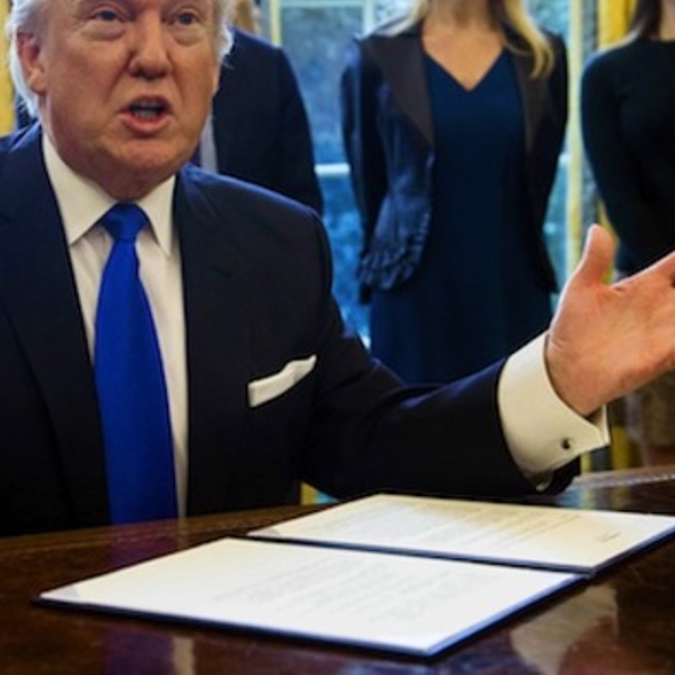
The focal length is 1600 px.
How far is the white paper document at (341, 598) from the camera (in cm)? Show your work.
Endpoints: (38, 598), (576, 577)
Actual span ≈ 37.6 cm
Apparent span = √((576 − 38)² + (598 − 577)²) = 538 px
Depth = focal length × actual span ÷ apparent span = 1600 × 37.6 ÷ 538 = 111.8 cm
